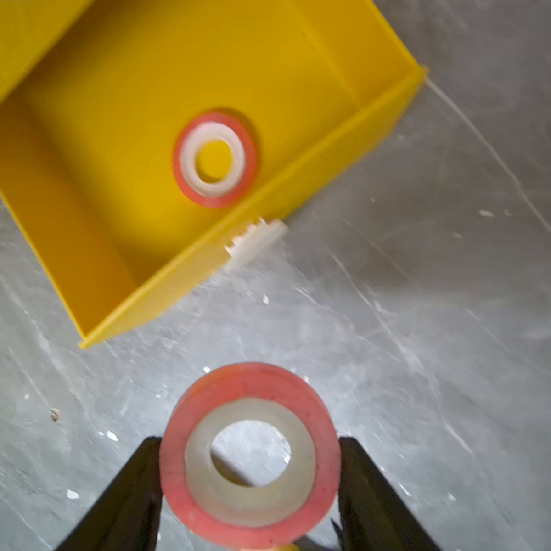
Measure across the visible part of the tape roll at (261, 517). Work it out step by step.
Actual span ≈ 5.0 cm
Edges: (160, 455), (340, 455)
Span in the image = 340 - 160 = 180 px
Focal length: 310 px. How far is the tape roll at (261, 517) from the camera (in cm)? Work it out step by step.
Distance from the camera = focal length × actual span / span in the image = 310 × 5.0 / 180 = 8.6 cm
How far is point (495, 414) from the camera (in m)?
0.17
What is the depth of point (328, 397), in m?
0.19
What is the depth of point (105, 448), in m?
0.23
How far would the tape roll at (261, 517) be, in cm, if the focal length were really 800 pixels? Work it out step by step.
Distance from the camera = focal length × actual span / span in the image = 800 × 5.0 / 180 = 22.2 cm
